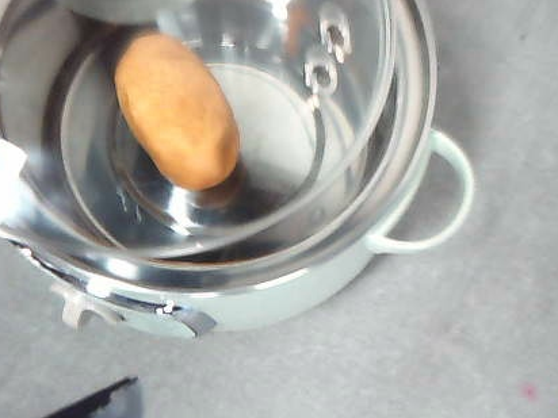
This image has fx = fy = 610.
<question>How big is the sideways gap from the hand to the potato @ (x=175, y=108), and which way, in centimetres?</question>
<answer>10.0 left</answer>
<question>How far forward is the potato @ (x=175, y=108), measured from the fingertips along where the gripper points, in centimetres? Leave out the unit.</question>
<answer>21.9</answer>
